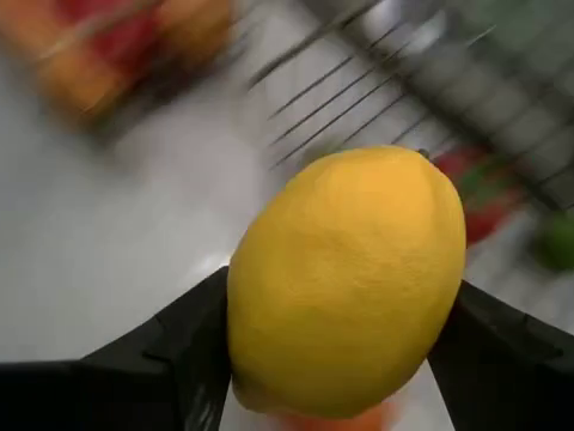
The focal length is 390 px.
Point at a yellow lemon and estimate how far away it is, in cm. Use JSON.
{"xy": [346, 281], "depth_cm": 7.7}
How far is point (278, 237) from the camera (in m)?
0.085
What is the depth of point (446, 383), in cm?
8.6
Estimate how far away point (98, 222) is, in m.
0.288
